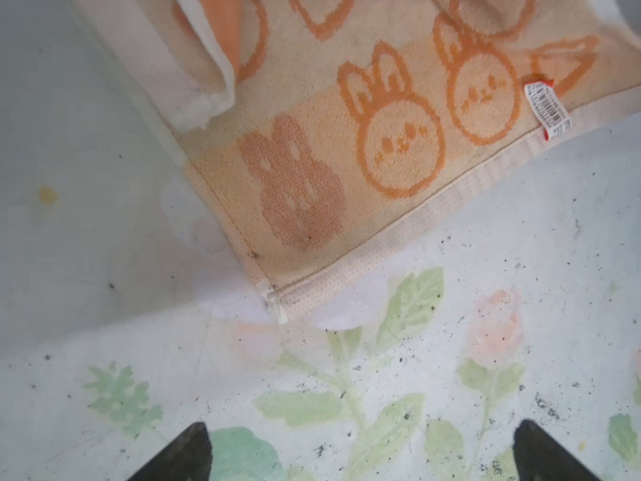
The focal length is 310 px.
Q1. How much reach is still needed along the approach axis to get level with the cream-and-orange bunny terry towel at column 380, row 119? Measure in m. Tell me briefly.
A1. Close to 0.109 meters.

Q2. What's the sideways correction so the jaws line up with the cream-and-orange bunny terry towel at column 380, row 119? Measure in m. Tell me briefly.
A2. Should be 0.010 meters to the right.

